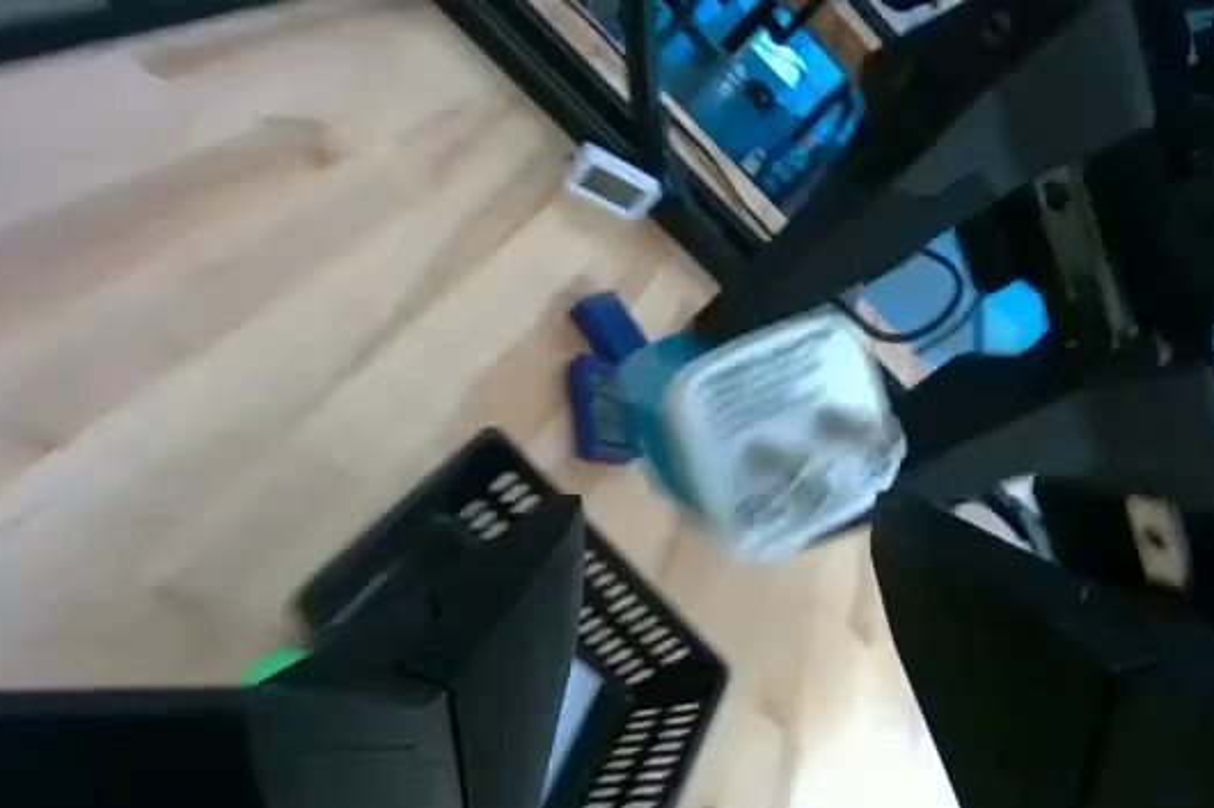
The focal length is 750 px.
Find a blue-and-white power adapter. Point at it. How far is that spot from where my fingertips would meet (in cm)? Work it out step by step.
Where the fingertips would meet: at (749, 534), depth ≈ 10.9 cm
Blue-and-white power adapter: at (612, 184), depth ≈ 53.9 cm
Ahead = object depth - fingertip depth = 53.9 - 10.9 = 43.0 cm
Right of the fingertips ≈ -5.7 cm
Down from the fingertips ≈ -17.9 cm
Straight-line distance = √(ahead² + right² + down²) = √(43.0² + (-5.7)² + (-17.9)²) = 46.9 cm
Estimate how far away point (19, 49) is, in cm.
31.8
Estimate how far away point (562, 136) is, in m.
0.565
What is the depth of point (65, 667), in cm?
23.0
